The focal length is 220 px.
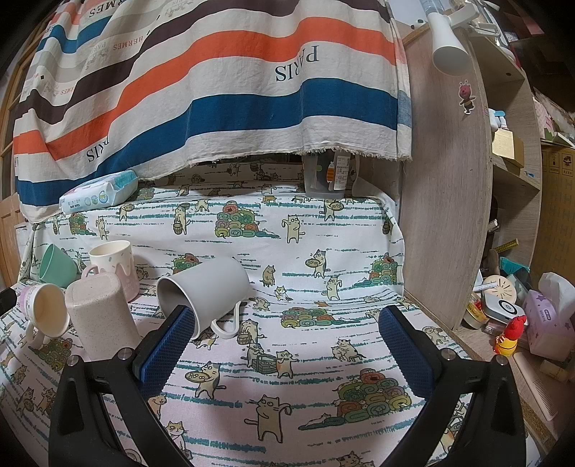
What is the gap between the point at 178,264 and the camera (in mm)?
390

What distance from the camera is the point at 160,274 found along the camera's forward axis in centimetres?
39.0

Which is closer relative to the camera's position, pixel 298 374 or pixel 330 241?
pixel 298 374

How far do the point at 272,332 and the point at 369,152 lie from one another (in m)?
0.29

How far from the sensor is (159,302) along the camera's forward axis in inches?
9.82

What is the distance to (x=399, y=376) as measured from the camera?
0.601 feet

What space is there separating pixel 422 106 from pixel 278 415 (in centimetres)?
46.5

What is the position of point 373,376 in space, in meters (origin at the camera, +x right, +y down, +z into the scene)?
(0.091, 0.141, 0.189)

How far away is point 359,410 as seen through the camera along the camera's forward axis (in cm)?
15.1

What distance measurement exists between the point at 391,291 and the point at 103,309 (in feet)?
1.44

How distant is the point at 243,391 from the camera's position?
0.17 metres

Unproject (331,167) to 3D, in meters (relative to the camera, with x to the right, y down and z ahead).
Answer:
(0.073, -0.125, 0.350)

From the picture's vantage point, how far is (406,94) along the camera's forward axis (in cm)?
28.2

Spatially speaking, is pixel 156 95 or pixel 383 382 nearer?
pixel 383 382

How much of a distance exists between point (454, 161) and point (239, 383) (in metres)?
0.39

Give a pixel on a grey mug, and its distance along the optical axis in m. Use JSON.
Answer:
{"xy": [206, 292], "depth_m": 0.241}

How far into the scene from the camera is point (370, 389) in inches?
6.79

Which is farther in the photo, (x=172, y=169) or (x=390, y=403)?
(x=172, y=169)
